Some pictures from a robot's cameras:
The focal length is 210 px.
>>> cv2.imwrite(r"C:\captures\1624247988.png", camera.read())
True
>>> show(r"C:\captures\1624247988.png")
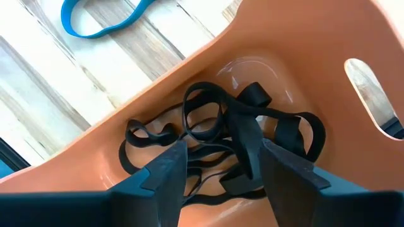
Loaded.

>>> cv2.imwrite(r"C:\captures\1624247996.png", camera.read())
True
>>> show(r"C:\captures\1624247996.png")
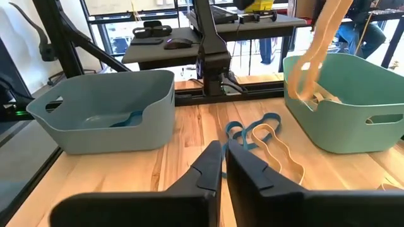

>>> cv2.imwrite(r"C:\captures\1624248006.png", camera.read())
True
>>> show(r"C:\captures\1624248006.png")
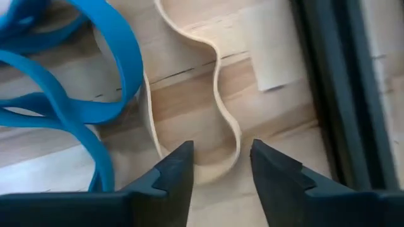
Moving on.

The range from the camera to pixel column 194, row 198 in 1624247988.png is 0.233 m.
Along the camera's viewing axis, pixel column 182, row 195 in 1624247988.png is 0.093 m out.
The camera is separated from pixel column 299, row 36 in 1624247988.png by 0.150 m.
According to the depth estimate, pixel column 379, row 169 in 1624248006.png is 0.102 m from the camera.
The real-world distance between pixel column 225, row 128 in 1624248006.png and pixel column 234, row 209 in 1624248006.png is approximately 0.049 m.
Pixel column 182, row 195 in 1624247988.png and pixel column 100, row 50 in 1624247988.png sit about 0.191 m from each other.
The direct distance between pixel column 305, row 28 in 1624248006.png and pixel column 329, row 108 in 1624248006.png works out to 0.042 m.
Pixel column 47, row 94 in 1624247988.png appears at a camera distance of 0.228 m.
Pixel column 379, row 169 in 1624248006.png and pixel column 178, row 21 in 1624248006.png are 0.127 m apart.
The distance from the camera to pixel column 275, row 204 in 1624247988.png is 0.084 m.
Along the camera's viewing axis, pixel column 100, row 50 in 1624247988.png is 0.216 m out.
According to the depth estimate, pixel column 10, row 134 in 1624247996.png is 1.981 m from the camera.
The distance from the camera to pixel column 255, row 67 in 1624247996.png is 3.074 m.
